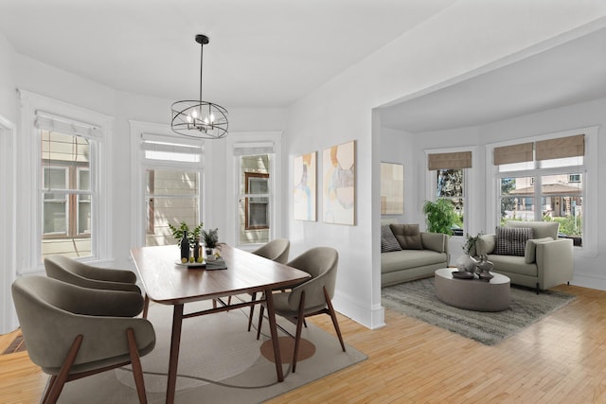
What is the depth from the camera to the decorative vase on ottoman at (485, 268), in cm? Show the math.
Edge pixels: (485, 255), (484, 280)
True span parallel to the image plane ≈ 30.4 cm
Span in pixels = √((485 − 484)² + (280 − 255)²) = 25 px
Focal length ≈ 310 px
Distance = focal length × true span ÷ span in pixels = 310 × 30.4 ÷ 25 = 377.0 cm
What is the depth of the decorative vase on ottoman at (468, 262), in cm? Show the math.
Edge pixels: (456, 261), (476, 266)
True span parallel to the image plane ≈ 25.8 cm
Span in pixels = √((476 − 456)² + (266 − 261)²) = 21 px
Distance = focal length × true span ÷ span in pixels = 310 × 25.8 ÷ 21 = 380.9 cm
